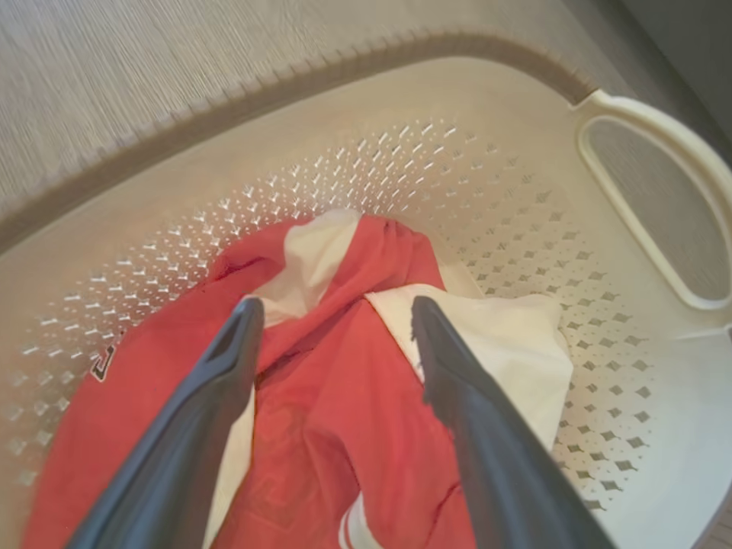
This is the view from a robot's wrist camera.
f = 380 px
Question: How do the surface at x=505, y=151 and the clothing at x=321, y=427 compare, which is closer to the camera?
Answer: When the surface at x=505, y=151 and the clothing at x=321, y=427 are compared by distance to the camera, the closer is the clothing at x=321, y=427.

Question: So how far is the basket at x=663, y=427 from the clothing at x=321, y=427? [m]
Answer: The 3D distance between the basket at x=663, y=427 and the clothing at x=321, y=427 comes to 0.156 m.

Question: Tell me how far into the scene the surface at x=594, y=364 sits, measured from the camera. [m]
Answer: The distance from the camera to the surface at x=594, y=364 is 0.204 m.

Question: From the surface at x=142, y=214, how far is the surface at x=505, y=151? [m]
Answer: The 3D distance between the surface at x=142, y=214 and the surface at x=505, y=151 comes to 0.170 m.

Question: Along the viewing direction, how far away is the surface at x=551, y=97? [m]
Answer: Looking through the camera, the surface at x=551, y=97 is about 0.159 m away.

Question: Which is closer to where the photo was taken from, the basket at x=663, y=427 or the surface at x=0, y=146?
Answer: Of the basket at x=663, y=427 and the surface at x=0, y=146, the one in front from the camera's view is the basket at x=663, y=427.

